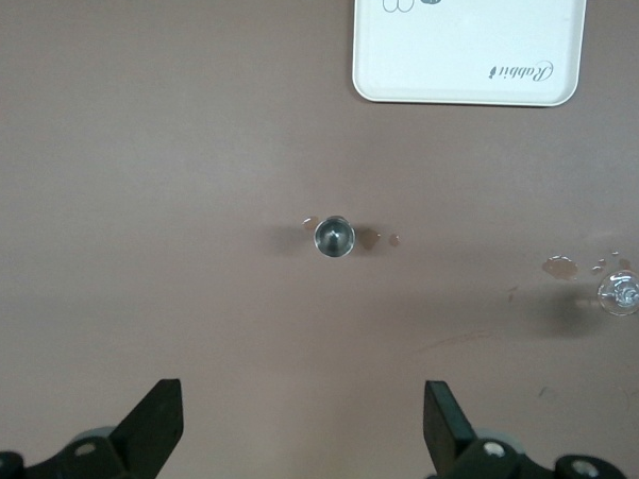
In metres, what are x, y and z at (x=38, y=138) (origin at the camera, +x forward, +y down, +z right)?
(0.604, -0.146, -0.406)

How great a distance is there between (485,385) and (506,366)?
42mm

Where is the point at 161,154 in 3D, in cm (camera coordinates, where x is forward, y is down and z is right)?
(60.0, -12.2, -22.8)

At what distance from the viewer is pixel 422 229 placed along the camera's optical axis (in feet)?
1.952

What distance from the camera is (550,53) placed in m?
0.562

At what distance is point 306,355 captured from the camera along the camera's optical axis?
0.621 meters

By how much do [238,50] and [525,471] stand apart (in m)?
0.602

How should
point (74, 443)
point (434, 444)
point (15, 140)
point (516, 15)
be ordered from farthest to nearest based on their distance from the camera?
1. point (15, 140)
2. point (516, 15)
3. point (434, 444)
4. point (74, 443)

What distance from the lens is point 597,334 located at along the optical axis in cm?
59.8

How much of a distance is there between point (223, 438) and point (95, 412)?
8.11 inches

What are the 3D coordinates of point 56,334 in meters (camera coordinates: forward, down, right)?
(0.632, 0.145, -0.403)

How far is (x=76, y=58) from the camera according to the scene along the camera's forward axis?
1.939ft

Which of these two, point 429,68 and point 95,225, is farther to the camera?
point 95,225

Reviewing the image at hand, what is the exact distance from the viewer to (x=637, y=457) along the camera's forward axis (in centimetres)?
61.3

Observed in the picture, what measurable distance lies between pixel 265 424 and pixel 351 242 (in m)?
0.316

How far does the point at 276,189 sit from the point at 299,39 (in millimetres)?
209

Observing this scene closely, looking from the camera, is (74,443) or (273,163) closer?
(74,443)

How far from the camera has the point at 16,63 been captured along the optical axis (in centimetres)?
59.5

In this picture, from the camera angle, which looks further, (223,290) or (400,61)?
(223,290)

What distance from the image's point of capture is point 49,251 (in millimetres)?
620

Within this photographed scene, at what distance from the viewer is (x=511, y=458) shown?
0.325ft

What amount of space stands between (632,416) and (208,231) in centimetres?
70.0

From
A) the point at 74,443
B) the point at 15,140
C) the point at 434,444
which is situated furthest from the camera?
the point at 15,140
